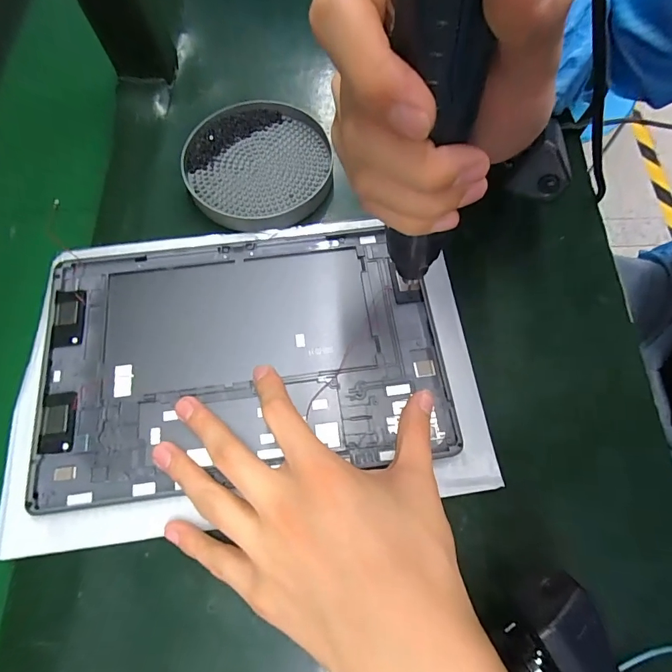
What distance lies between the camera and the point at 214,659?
0.221m

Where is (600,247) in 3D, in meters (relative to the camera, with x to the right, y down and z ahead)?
(0.198, -0.066, 0.312)

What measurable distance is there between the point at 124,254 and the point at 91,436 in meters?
0.128

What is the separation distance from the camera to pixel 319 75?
1.229 feet

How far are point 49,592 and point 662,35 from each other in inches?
19.58

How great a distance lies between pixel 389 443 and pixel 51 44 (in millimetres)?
404

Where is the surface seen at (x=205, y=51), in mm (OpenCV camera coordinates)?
(-121, -262, 384)

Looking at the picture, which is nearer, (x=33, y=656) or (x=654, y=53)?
(x=33, y=656)

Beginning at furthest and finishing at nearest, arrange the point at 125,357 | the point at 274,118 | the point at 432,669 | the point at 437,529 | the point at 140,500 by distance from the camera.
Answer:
the point at 274,118 → the point at 125,357 → the point at 140,500 → the point at 437,529 → the point at 432,669

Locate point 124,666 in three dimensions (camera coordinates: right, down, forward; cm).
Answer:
(-11.0, 17.3, 21.8)

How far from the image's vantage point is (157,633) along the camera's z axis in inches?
8.82

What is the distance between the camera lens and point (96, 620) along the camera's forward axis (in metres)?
0.225

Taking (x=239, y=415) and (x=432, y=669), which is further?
(x=239, y=415)

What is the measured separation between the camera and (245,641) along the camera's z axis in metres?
0.224

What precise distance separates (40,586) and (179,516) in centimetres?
8.0

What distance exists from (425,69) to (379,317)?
174 millimetres

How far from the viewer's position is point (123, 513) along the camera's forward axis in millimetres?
241

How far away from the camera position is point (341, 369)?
0.271 metres

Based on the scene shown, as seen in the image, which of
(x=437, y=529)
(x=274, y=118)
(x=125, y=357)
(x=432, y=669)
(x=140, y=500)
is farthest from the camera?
(x=274, y=118)

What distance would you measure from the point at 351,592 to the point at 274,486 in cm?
6.1

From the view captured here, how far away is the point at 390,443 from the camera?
0.253 metres

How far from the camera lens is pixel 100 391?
0.874 feet

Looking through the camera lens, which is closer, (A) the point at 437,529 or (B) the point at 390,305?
(A) the point at 437,529
